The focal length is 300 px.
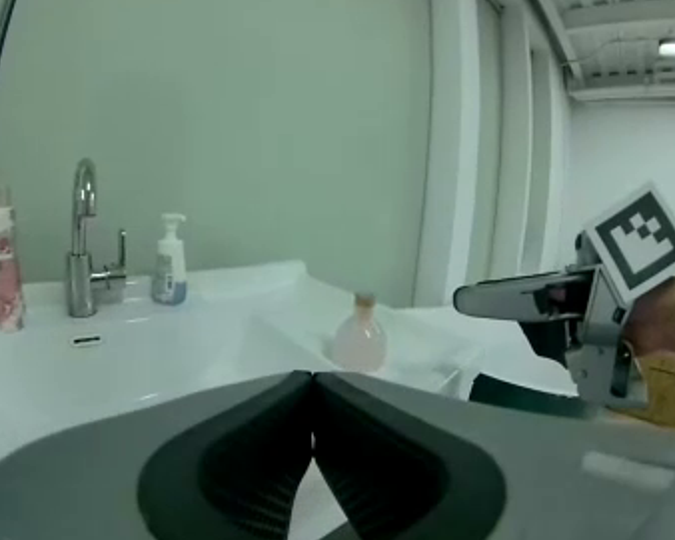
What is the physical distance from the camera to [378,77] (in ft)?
3.344

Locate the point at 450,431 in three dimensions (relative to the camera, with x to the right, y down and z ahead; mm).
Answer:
(29, 41, 72)

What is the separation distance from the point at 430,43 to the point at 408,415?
5.442 feet

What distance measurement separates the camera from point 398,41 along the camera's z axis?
41.65 inches

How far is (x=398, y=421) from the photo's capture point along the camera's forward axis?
0.259 feet

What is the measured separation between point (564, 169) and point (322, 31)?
10.748ft

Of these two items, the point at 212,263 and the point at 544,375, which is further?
the point at 212,263

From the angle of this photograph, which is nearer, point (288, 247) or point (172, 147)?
point (172, 147)

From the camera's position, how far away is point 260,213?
82.6cm

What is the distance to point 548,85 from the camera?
7.256 feet

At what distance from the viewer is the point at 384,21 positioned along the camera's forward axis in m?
0.980

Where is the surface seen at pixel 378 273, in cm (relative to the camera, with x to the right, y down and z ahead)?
(16.9, 1.4, 124.5)

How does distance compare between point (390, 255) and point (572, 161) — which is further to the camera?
point (572, 161)

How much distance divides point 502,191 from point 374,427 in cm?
233.5

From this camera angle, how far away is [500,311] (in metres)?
0.245

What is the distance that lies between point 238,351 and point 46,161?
0.572 m

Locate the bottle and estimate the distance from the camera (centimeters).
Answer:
[360, 337], 42.3 centimeters

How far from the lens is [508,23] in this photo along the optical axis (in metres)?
1.685
